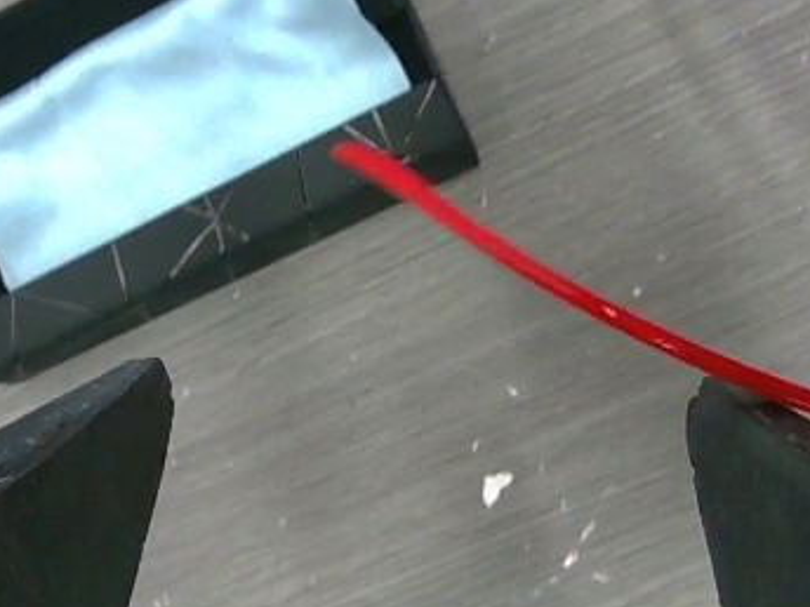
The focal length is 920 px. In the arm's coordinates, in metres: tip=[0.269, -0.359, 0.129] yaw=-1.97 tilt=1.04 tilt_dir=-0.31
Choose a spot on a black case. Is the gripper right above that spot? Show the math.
Black case: pixel (302, 198)
Where the gripper would land: (494, 408)
Error right in the image ~ -0.048 m
Error up in the image ~ 0.056 m
Image right, in the arm's axes = (cos(yaw), sin(yaw)) = (cos(-1.97), sin(-1.97)) = (-0.389, -0.921)
Image up, in the arm's axes = (-sin(yaw), cos(yaw)) = (0.921, -0.389)
Move = error right * image right + error up * image up = -0.048 * (-0.389, -0.921) + 0.056 * (0.921, -0.389) = (0.070, 0.022) m
Goal = tip + move = (0.269, -0.359) + (0.070, 0.022) = (0.339, -0.337) m
Distance to move = sqrt(0.070**2 + 0.022**2) = 0.073 m
Lined up (within 0.02 m)? 0.073 >= 0.02, so no
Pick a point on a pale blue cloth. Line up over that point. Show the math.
Pale blue cloth: pixel (255, 64)
Where the gripper would land: (494, 408)
Error right in the image ~ -0.068 m
Error up in the image ~ 0.098 m
Image right, in the arm's axes = (cos(yaw), sin(yaw)) = (cos(-1.97), sin(-1.97)) = (-0.389, -0.921)
Image up, in the arm's axes = (-sin(yaw), cos(yaw)) = (0.921, -0.389)
Move = error right * image right + error up * image up = -0.068 * (-0.389, -0.921) + 0.098 * (0.921, -0.389) = (0.117, 0.025) m
Goal = tip + move = (0.269, -0.359) + (0.117, 0.025) = (0.386, -0.334) m
Distance to move = sqrt(0.117**2 + 0.025**2) = 0.120 m
Already lined up (within 0.02 m)? 0.120 >= 0.02, so no
